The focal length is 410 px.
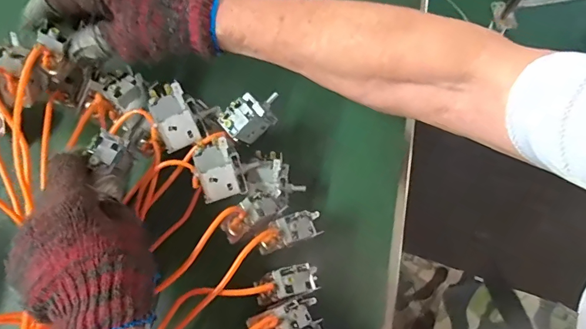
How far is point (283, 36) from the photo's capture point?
33.4cm

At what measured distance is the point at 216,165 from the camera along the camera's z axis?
353 millimetres

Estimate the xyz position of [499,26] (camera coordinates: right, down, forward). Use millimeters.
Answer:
(609, -407, 1251)

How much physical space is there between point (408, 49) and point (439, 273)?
0.989 feet

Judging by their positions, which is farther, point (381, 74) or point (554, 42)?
point (554, 42)

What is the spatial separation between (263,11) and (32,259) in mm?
249

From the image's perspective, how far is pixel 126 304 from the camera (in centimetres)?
25.8

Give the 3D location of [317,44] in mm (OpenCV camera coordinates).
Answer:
(19, -95, 332)

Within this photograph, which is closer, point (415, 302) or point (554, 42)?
point (415, 302)

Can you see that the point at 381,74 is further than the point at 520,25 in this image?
No

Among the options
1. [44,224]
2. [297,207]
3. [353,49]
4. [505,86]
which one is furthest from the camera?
[297,207]

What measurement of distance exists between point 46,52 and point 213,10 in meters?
0.15

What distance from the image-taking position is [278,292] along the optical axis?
0.34m

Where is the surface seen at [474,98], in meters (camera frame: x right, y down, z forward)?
(0.132, -0.048, 0.308)

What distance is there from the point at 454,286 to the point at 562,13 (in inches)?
44.73

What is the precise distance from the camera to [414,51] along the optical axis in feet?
1.01

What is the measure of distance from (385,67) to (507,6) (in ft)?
3.70

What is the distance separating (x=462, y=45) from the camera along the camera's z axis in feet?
0.98

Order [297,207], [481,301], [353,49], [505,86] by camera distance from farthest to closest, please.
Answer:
[481,301] > [297,207] > [353,49] > [505,86]

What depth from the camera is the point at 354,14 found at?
32.5cm

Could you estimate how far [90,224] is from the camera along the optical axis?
0.880ft

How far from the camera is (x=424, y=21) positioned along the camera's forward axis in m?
0.32

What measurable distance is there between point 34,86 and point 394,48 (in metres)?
0.31
